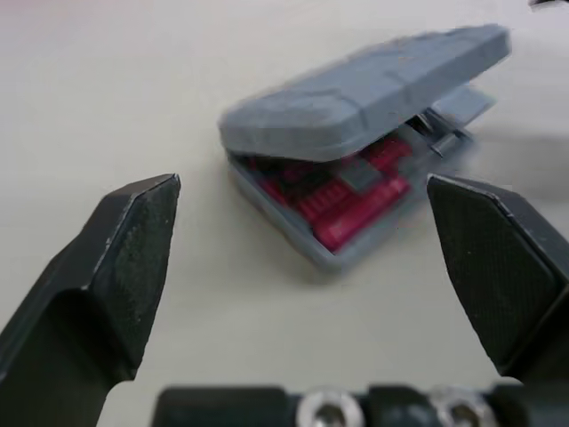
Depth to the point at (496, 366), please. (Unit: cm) 7.0 cm.
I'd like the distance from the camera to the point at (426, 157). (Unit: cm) 26.4 cm.
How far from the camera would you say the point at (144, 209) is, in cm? 7.2 cm.
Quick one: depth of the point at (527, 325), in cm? 6.1 cm.
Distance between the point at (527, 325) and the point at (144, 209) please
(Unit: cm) 7.6 cm.
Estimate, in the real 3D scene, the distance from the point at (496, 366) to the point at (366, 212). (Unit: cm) 16.2 cm.
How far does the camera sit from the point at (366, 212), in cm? 22.9 cm.
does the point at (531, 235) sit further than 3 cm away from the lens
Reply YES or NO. YES.
